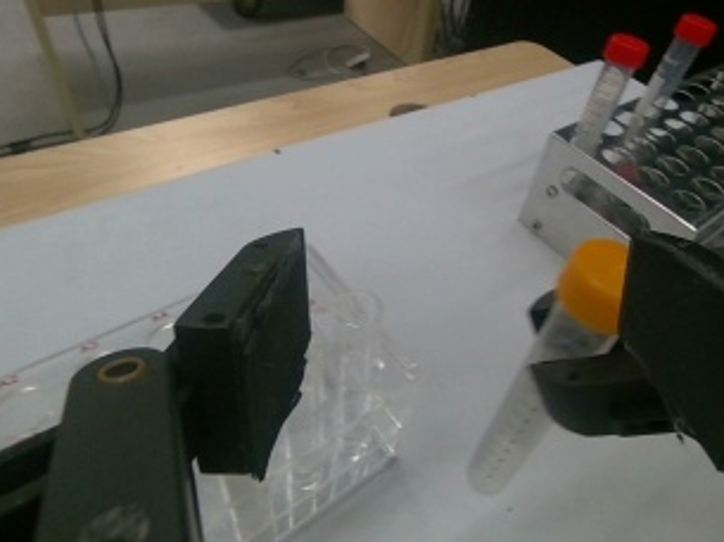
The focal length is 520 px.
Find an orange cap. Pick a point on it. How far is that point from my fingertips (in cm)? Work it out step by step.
Where the fingertips would meet: pixel (458, 265), depth ≈ 11.2 cm
Orange cap: pixel (589, 286), depth ≈ 11.2 cm
Forward = object depth - fingertip depth = 11.2 - 11.2 = 0.0 cm
Right of the fingertips ≈ 2.9 cm
Down from the fingertips ≈ 0.4 cm
Straight-line distance = √(forward² + right² + down²) = √(0.0² + 2.9² + 0.4²) = 2.9 cm
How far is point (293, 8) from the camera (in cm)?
229.6
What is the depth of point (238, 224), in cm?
32.7
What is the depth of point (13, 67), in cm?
167.4
